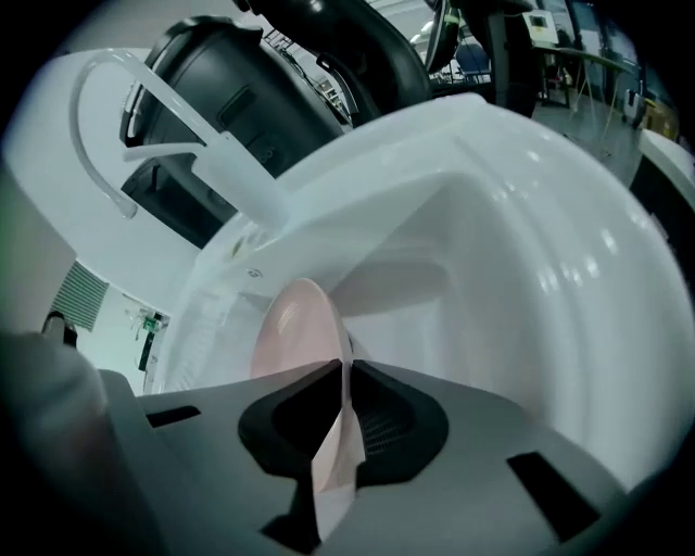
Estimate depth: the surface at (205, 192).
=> 40.3 cm
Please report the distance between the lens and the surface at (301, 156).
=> 37.3 cm
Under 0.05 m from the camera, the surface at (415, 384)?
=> No
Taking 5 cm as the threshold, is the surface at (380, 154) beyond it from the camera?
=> Yes
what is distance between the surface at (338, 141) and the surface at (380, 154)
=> 5.3 cm
